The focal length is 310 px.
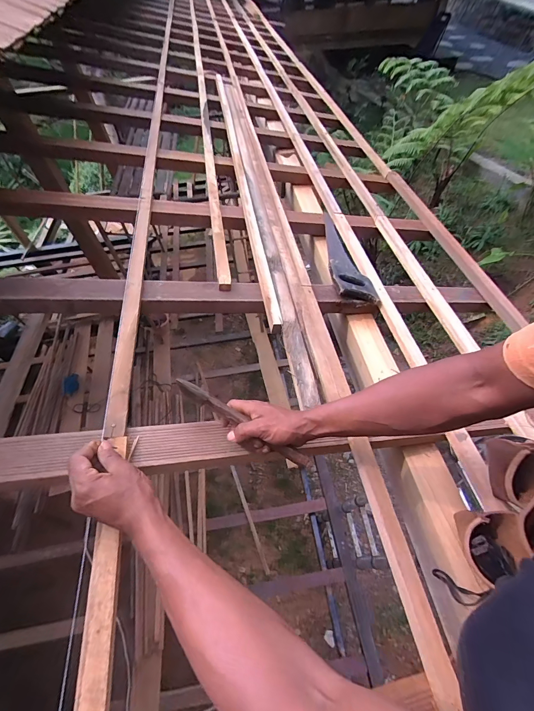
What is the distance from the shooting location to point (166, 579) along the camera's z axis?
1.035ft

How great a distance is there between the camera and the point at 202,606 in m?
0.29

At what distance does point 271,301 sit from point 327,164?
114.0 cm

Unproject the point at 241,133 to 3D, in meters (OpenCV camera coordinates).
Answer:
(-0.103, -0.900, 1.258)

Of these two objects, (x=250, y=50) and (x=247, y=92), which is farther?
(x=250, y=50)

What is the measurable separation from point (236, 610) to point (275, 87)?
2.43 m

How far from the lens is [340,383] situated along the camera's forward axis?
61.3 cm

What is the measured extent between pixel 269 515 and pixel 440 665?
2.33 metres

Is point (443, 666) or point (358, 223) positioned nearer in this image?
point (443, 666)

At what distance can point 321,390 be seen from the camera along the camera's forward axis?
1.977ft

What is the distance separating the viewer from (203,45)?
78.76 inches

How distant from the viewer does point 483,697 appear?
0.596 ft

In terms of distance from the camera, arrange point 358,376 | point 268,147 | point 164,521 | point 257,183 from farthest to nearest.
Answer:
point 268,147 → point 257,183 → point 358,376 → point 164,521

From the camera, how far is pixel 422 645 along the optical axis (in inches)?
15.54

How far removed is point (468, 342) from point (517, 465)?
40.1cm

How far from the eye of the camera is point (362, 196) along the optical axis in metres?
1.13

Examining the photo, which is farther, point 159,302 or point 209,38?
point 209,38

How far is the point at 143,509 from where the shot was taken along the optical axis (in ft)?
1.22

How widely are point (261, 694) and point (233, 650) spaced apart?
3.4 cm

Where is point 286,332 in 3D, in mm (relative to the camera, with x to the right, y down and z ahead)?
(42, -49, 667)

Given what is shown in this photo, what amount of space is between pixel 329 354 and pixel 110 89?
1.77m

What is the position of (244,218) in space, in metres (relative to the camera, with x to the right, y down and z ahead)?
(-0.067, -0.415, 0.941)

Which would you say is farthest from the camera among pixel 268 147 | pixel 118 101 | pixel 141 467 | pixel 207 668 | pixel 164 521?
pixel 118 101
